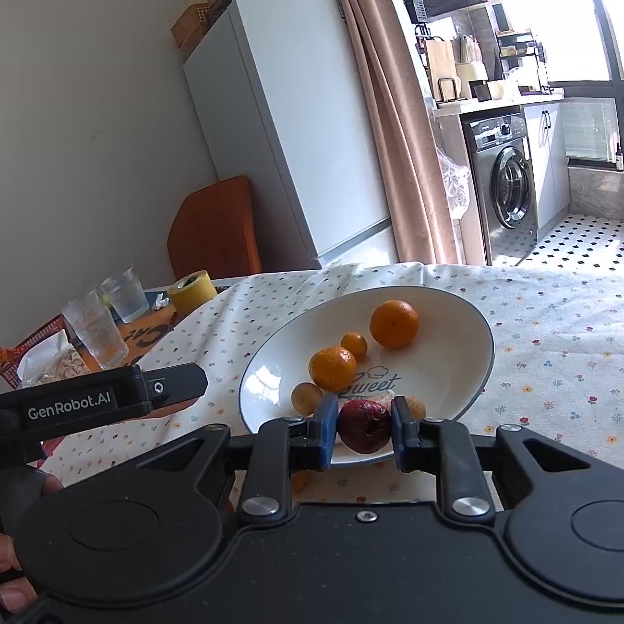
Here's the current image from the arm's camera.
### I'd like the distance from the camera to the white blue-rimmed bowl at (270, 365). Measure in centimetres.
Roughly 32 centimetres.

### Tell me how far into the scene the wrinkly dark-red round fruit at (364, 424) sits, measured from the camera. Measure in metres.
Around 0.12 metres.

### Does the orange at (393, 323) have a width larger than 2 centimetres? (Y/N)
Y

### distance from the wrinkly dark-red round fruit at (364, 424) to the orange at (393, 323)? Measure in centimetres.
Somewhere around 20 centimetres.

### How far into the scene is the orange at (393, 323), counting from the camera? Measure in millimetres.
Roughly 313 millimetres.

